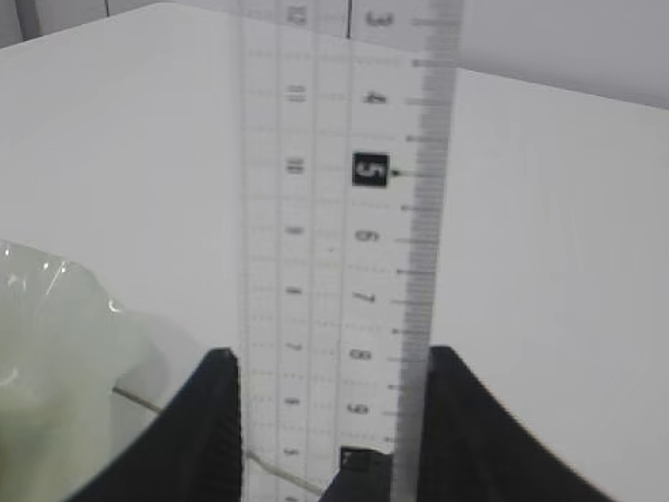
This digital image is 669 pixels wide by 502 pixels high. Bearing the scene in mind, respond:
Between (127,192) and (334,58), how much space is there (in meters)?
0.451

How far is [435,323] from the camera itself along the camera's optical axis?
1.322 feet

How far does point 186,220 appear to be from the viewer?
0.488 m

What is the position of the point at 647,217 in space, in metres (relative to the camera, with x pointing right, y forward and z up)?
(0.232, 0.516, 0.025)

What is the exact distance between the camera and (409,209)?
103 millimetres

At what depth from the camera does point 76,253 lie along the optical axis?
1.476 feet

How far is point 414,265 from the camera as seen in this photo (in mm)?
107

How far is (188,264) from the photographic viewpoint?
444mm

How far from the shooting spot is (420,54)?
0.093 m

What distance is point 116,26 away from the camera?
0.875 meters

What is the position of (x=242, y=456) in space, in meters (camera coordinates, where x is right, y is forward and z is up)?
(-0.015, 0.113, -0.033)

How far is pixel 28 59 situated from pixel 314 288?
76.0 centimetres

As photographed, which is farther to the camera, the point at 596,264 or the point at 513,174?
the point at 513,174

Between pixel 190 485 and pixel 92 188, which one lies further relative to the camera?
pixel 92 188

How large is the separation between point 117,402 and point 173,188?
0.220m

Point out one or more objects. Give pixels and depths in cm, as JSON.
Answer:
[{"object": "upright ruler", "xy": [344, 193], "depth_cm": 10.2}]

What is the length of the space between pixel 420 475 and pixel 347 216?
0.146 ft

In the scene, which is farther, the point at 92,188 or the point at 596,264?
the point at 92,188
